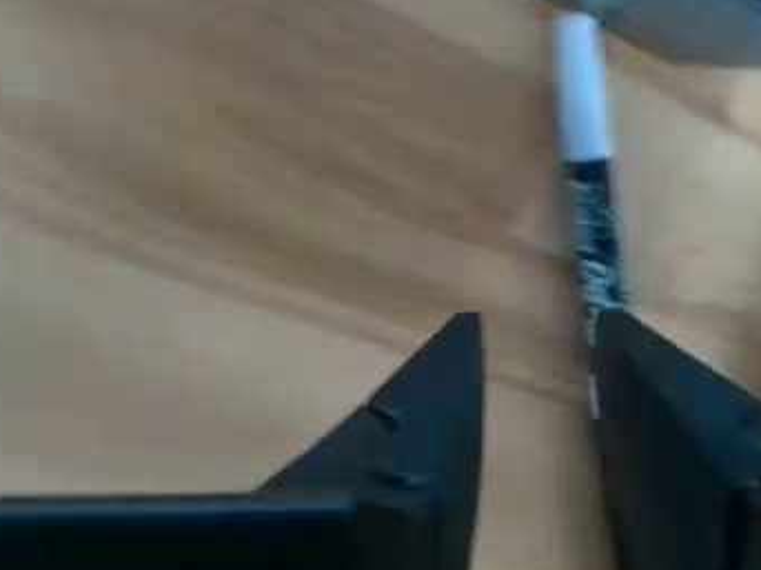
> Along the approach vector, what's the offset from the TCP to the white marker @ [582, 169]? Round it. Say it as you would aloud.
six centimetres
